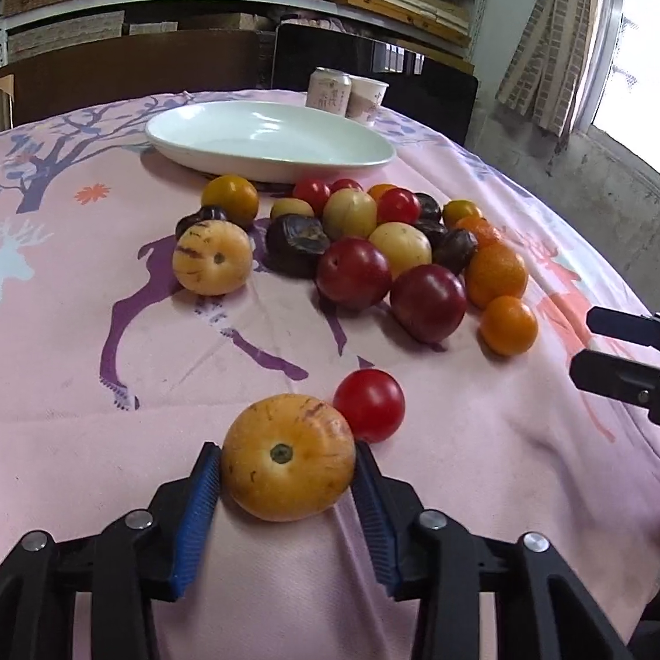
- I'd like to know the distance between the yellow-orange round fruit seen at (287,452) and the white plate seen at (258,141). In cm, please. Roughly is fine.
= 37
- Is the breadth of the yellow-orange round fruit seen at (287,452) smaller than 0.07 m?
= Yes.
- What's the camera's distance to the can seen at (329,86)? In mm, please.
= 417
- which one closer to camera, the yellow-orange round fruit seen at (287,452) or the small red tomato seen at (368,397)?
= yellow-orange round fruit
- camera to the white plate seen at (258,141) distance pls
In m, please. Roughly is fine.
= 0.35
